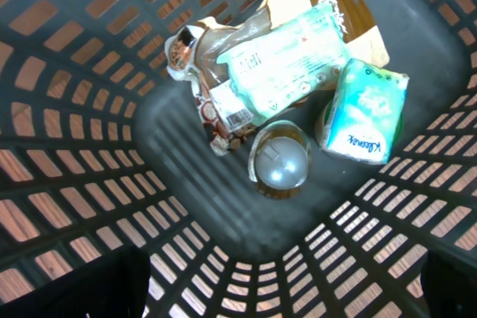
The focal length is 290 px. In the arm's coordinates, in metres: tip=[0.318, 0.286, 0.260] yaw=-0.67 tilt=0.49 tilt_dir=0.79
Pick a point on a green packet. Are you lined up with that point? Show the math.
Green packet: at (290, 61)
Where the gripper would land: (268, 195)
Gap right in the picture: about 0.020 m
Gap up in the picture: about 0.136 m
Picture right, in the arm's axes = (cos(yaw), sin(yaw)) = (cos(-0.67), sin(-0.67)) = (0.784, -0.621)
Picture up, in the arm's axes = (-sin(yaw), cos(yaw)) = (0.621, 0.784)
Move = gap right * picture right + gap up * picture up = 0.020 * (0.784, -0.621) + 0.136 * (0.621, 0.784) = (0.100, 0.094) m
Goal = tip + move = (0.318, 0.286) + (0.100, 0.094) = (0.418, 0.380) m
Length of the move = sqrt(0.100^2 + 0.094^2) = 0.137 m
Lined up (within 0.02 m)? 0.137 >= 0.02, so no
